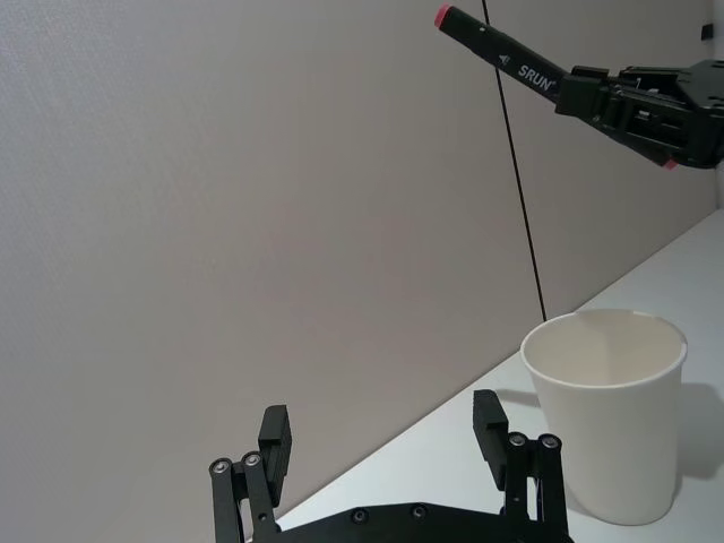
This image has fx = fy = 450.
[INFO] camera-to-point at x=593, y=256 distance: 53.4 centimetres
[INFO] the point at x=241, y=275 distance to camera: 32.5 centimetres
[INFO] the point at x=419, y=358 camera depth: 41.2 centimetres
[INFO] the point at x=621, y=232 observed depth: 56.1 centimetres
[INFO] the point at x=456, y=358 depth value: 43.5 centimetres
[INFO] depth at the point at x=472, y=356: 44.6 centimetres
